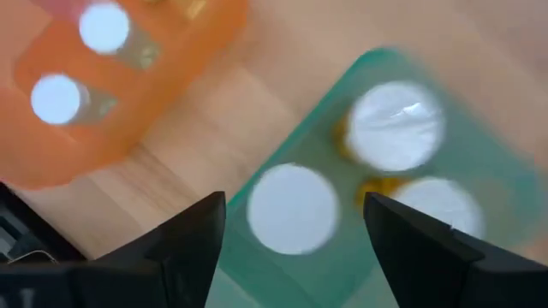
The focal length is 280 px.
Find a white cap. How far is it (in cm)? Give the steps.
Position in the image: (294, 201)
Opposite edges: (252, 190), (334, 231)
Span in the image = sqrt((334 - 252)^2 + (231 - 190)^2) = 92 px
True span: about 4.4 cm
Distance = focal length * true span / span in the image = 280 * 4.4 / 92 = 13.4 cm
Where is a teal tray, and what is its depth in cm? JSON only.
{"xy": [318, 279], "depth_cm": 20.4}
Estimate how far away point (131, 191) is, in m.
0.209
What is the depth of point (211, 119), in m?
0.206
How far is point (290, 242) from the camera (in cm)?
13.3
